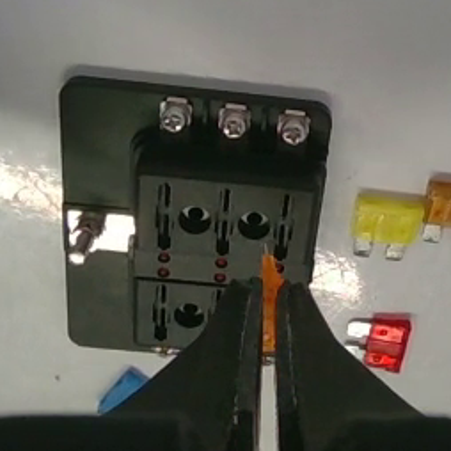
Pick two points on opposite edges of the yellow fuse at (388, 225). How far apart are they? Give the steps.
Real size ≈ 1.9 cm
Edge pixels: (354, 220), (419, 230)
Size in the image = √((419 - 354)² + (230 - 220)²) = 66 px
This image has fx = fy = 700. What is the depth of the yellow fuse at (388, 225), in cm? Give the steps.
Depth = focal length · real size / size in the image = 700 · 1.9 / 66 = 20.2 cm
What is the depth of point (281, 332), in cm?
11.1
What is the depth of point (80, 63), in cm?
17.8
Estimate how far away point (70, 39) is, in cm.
17.5
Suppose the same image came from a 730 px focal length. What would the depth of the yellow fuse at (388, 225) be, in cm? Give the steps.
Depth = focal length · real size / size in the image = 730 · 1.9 / 66 = 21.0 cm
